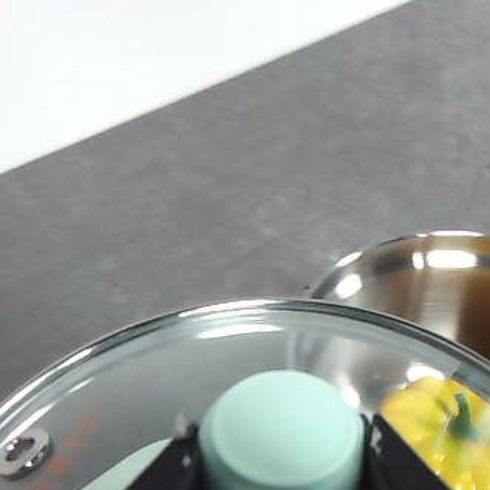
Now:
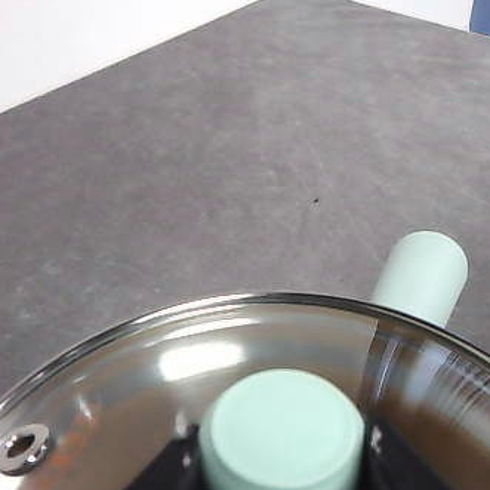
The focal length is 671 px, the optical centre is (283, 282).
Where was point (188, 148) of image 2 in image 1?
[385, 114]
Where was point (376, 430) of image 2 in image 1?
on the gripper
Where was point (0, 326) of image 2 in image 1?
[249, 235]
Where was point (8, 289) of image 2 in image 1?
[253, 209]
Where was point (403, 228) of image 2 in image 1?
out of view
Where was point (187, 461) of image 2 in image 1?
on the gripper
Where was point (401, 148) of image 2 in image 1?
out of view
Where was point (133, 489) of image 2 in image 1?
on the gripper
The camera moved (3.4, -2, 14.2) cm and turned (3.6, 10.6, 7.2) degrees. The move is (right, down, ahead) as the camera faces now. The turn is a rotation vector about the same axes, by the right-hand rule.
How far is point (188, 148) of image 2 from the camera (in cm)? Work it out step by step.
Same point in image 1: (385, 114)
Lens distortion: small
Without the rotation = (385, 114) rotated by (-3.6, -10.6, -7.2) degrees = (241, 156)
Disparity in x = 241 - 188 = 53 px
Pixels from centre = 241 - 283 = -42 px
Depth = (focal length * move right - pixels from centre * move ahead) / disparity = (671 * 3.4 - (-42) * 14.2) / 53 = (2281.4 - (-596.4)) / 53 = 2877.8 / 53 = 54.3 cm
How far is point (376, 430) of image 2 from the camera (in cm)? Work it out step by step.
Same point in image 1: it moves with the camera, so can't triangulate
Estimated depth ≈ 11.2 cm
